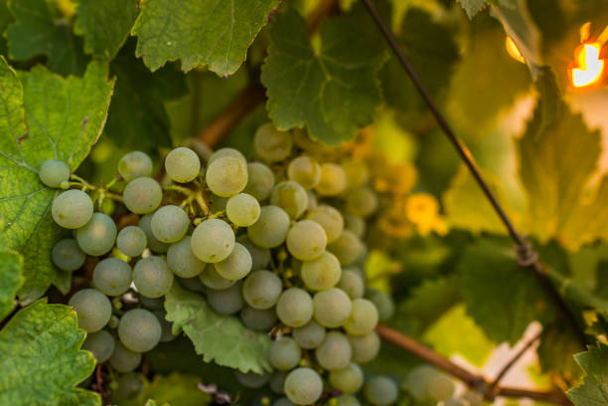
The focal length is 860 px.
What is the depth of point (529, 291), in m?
0.37
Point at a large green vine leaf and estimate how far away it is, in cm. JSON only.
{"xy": [217, 332], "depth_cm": 29.8}
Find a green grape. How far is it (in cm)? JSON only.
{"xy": [91, 308], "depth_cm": 27.6}
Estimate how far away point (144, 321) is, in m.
0.29
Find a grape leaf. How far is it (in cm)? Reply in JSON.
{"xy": [322, 76], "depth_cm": 34.1}
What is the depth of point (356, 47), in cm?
35.3
